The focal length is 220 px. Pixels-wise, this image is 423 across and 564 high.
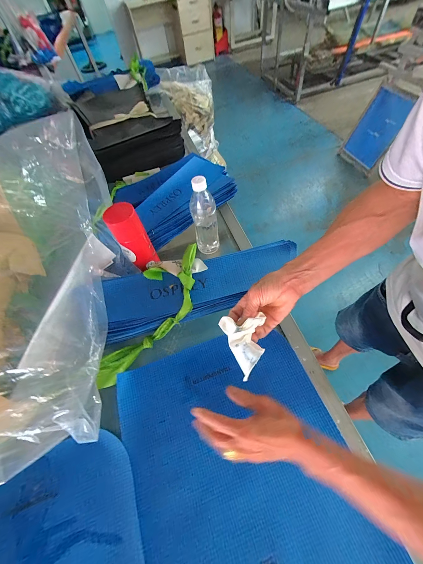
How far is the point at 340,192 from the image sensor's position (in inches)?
57.60

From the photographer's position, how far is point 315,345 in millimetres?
1018

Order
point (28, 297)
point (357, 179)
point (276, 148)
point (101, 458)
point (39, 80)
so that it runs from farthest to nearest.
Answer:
point (276, 148) > point (357, 179) > point (39, 80) > point (28, 297) > point (101, 458)

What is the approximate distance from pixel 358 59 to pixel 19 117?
2.538 meters

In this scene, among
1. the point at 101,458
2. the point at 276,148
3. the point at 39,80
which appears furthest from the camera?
the point at 276,148

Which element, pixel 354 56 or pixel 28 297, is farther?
pixel 354 56

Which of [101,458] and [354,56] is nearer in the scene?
[101,458]

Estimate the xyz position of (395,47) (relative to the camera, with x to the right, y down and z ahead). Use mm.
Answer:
(1446, -1846, 1713)

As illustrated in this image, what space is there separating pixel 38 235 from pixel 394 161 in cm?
74.0

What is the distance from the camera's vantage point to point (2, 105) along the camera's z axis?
1.030m

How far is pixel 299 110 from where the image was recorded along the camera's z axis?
1.933m

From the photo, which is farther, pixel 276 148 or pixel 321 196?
pixel 276 148

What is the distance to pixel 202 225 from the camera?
52.4 centimetres

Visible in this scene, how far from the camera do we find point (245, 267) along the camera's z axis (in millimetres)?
493

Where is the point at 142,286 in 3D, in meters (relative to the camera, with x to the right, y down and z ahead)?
(-0.148, 0.009, 0.469)

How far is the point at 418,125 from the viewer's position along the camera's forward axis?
0.237 meters

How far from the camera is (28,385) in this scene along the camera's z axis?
0.350m

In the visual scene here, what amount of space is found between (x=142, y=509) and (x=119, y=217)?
1.621 ft

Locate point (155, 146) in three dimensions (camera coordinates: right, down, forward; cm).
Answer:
(-19.1, -46.5, 75.0)

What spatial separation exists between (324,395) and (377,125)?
169.8 cm

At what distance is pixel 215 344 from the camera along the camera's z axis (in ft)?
1.524

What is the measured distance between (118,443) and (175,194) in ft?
2.045

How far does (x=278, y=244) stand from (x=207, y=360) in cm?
29.9
